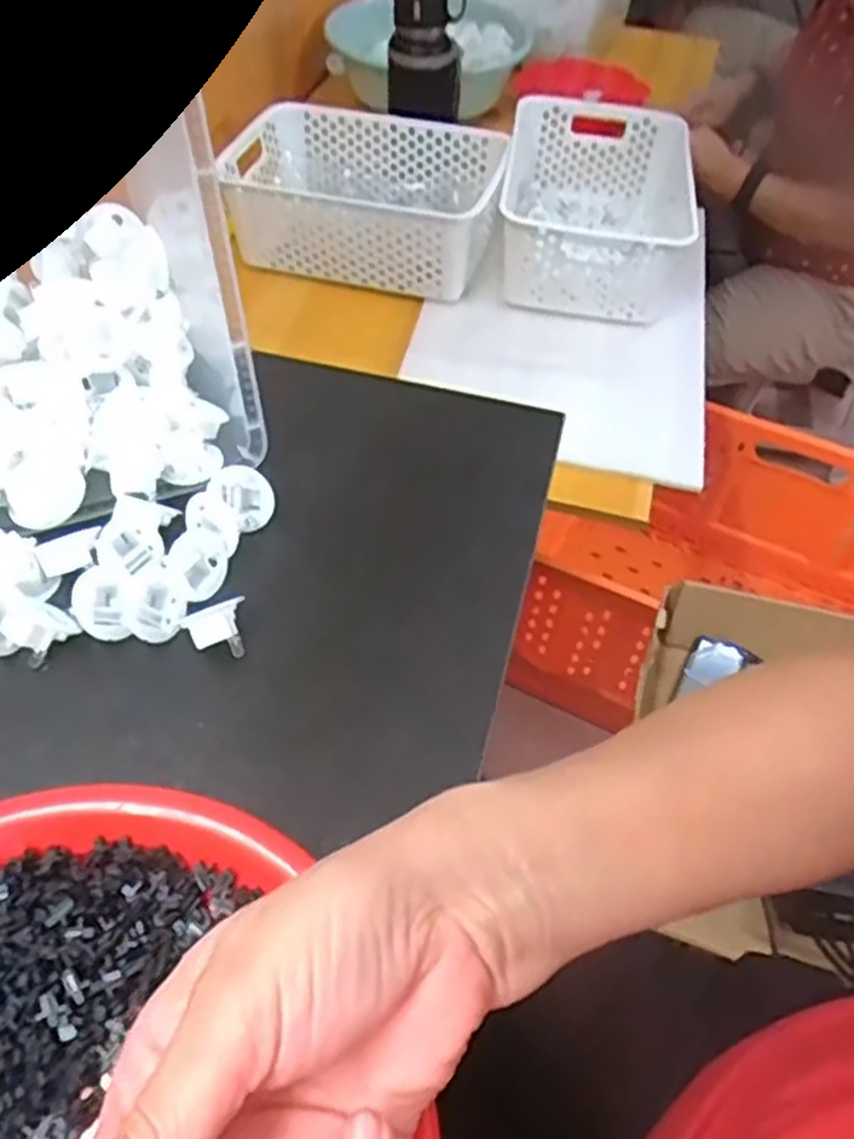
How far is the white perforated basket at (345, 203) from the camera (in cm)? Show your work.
Edge pixels: (216, 170), (494, 222)
True size ≈ 34.1 cm
Apparent size = sqrt((494 - 216)^2 + (222 - 170)^2) = 283 px
Focal length ≈ 830 px
Distance = focal length * true size / apparent size = 830 * 34.1 / 283 = 100.0 cm
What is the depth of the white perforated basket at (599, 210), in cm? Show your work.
Edge pixels: (599, 102), (599, 321)
True size ≈ 26.8 cm
Apparent size = 321 - 102 = 219 px
Distance = focal length * true size / apparent size = 830 * 26.8 / 219 = 101.6 cm
